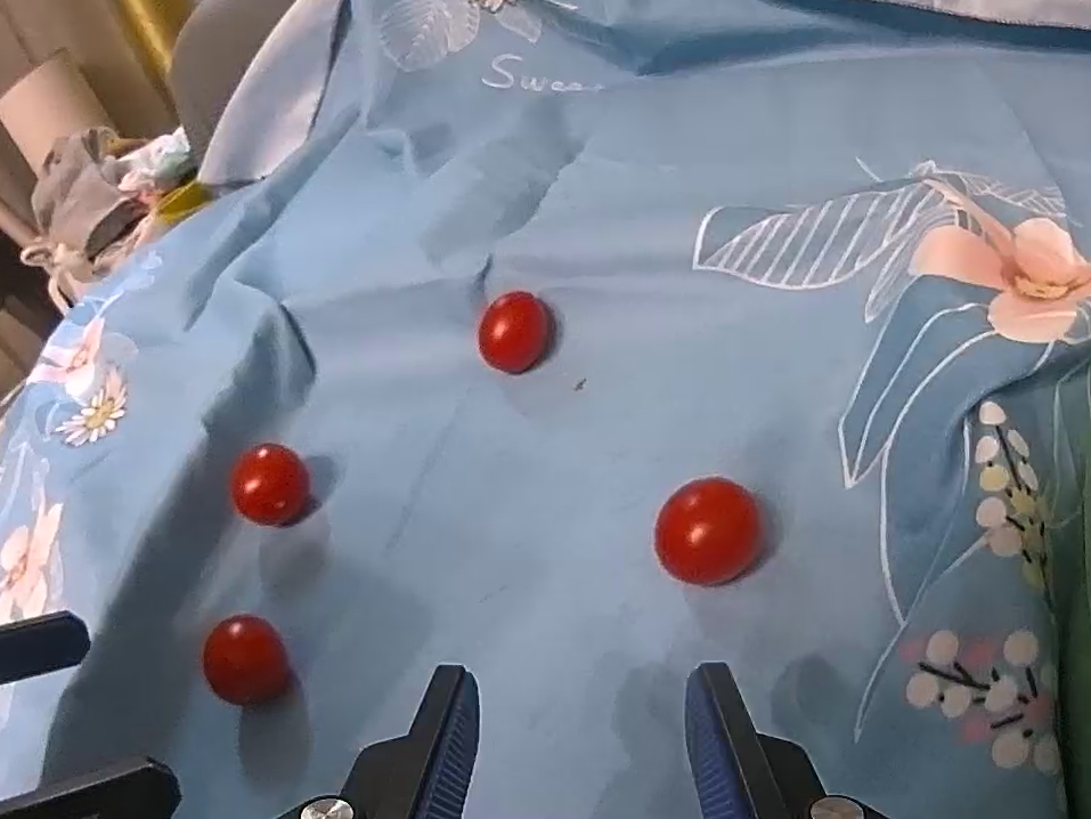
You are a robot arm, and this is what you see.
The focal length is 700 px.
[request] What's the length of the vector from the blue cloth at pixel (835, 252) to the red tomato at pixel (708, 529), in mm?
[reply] Somewhere around 121 millimeters.
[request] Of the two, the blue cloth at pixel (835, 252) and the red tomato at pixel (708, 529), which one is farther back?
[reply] My answer is the blue cloth.
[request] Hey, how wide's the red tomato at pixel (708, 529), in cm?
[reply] That'd be about 2.7 centimeters.
